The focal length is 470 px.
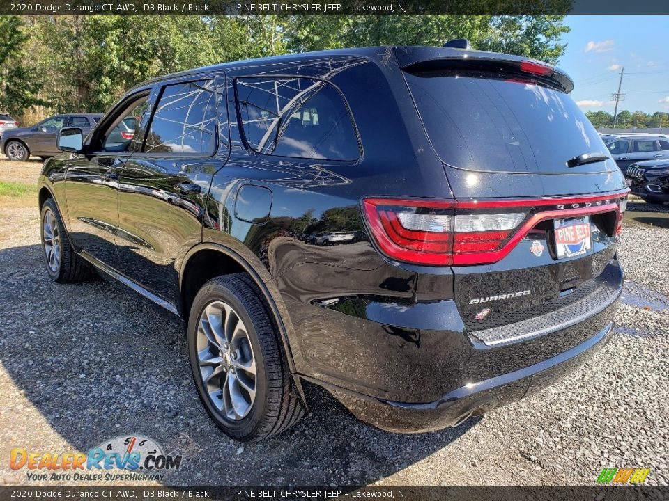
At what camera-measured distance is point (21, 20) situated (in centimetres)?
2350

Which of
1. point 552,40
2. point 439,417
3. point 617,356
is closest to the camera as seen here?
point 439,417

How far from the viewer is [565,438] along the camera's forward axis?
2551mm

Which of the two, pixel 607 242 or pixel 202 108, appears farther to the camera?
pixel 202 108

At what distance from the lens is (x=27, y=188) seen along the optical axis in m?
10.9

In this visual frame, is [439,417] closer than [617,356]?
Yes

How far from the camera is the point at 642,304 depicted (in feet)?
15.0

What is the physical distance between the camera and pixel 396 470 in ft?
7.54

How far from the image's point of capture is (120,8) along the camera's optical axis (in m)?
23.2

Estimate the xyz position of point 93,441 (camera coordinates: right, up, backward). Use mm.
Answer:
(-1238, -981, -2424)

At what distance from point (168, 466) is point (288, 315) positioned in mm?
1009

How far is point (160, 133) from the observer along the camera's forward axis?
3127mm

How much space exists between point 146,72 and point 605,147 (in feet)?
90.8

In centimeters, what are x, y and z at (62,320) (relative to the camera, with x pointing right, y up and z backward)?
(-220, -57, -382)

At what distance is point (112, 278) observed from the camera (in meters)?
3.69

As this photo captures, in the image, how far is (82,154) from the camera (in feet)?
13.1

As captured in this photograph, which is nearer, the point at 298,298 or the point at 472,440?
the point at 298,298

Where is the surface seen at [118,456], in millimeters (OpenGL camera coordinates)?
(-1071, -1022, -2340)

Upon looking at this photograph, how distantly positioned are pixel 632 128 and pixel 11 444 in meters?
76.5

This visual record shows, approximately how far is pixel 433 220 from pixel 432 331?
392 millimetres

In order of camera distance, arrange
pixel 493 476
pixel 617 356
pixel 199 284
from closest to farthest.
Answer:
pixel 493 476 → pixel 199 284 → pixel 617 356

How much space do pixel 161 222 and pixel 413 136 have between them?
172 cm

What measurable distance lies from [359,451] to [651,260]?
562cm
